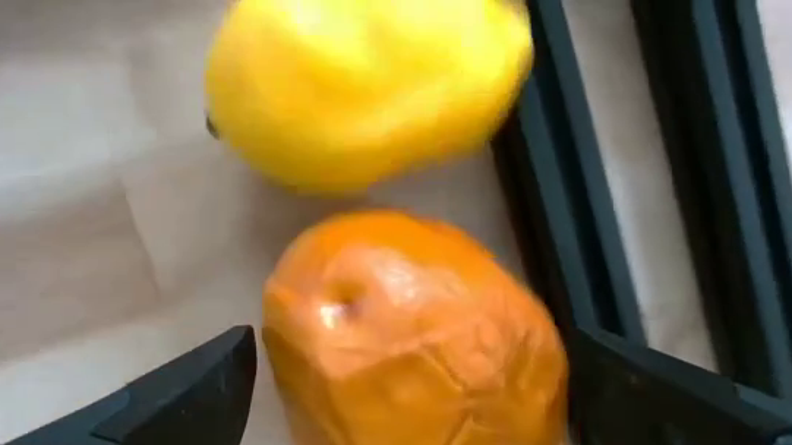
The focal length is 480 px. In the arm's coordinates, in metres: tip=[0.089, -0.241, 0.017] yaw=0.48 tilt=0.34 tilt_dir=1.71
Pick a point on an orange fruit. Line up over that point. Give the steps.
Orange fruit: pixel (415, 372)
Spot straight below the gripper: (423, 346)
Error right in the picture ≈ -0.007 m
Error up in the picture ≈ 0.000 m
Picture right, in the arm's axes = (cos(yaw), sin(yaw)) = (cos(0.48), sin(0.48)) = (0.887, 0.462)
Picture up, in the arm's axes = (-sin(yaw), cos(yaw)) = (-0.462, 0.887)
Move = error right × picture right + error up × picture up = -0.007 × (0.887, 0.462) + 0.000 × (-0.462, 0.887) = (-0.006, -0.003) m
Goal = tip + move = (0.089, -0.241) + (-0.006, -0.003) = (0.083, -0.244) m
Length of the move = √((-0.006)² + (-0.003)²) = 0.007 m
Lined up before moving (within 0.02 m)? 0.007 < 0.02, so yes
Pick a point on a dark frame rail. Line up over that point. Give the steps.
Dark frame rail: pixel (587, 220)
Spot straight below the gripper: (423, 346)
Error right in the picture ≈ 0.051 m
Error up in the picture ≈ 0.030 m
Picture right, in the arm's axes = (cos(yaw), sin(yaw)) = (cos(0.48), sin(0.48)) = (0.887, 0.462)
Picture up, in the arm's axes = (-sin(yaw), cos(yaw)) = (-0.462, 0.887)
Move = error right × picture right + error up × picture up = 0.051 × (0.887, 0.462) + 0.030 × (-0.462, 0.887) = (0.031, 0.050) m
Goal = tip + move = (0.089, -0.241) + (0.031, 0.050) = (0.120, -0.191) m
Length of the move = √(0.031² + 0.050²) = 0.059 m
Lined up before moving (within 0.02 m)? 0.059 ≥ 0.02, so no
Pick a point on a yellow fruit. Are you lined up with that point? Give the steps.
Yellow fruit: pixel (365, 88)
Spot straight below the gripper: (423, 346)
Error right in the picture ≈ -0.015 m
Error up in the picture ≈ 0.053 m
Picture right, in the arm's axes = (cos(yaw), sin(yaw)) = (cos(0.48), sin(0.48)) = (0.887, 0.462)
Picture up, in the arm's axes = (-sin(yaw), cos(yaw)) = (-0.462, 0.887)
Move = error right × picture right + error up × picture up = -0.015 × (0.887, 0.462) + 0.053 × (-0.462, 0.887) = (-0.038, 0.040) m
Goal = tip + move = (0.089, -0.241) + (-0.038, 0.040) = (0.051, -0.201) m
Length of the move = √((-0.038)² + 0.040²) = 0.055 m
Lined up (within 0.02 m)? 0.055 ≥ 0.02, so no
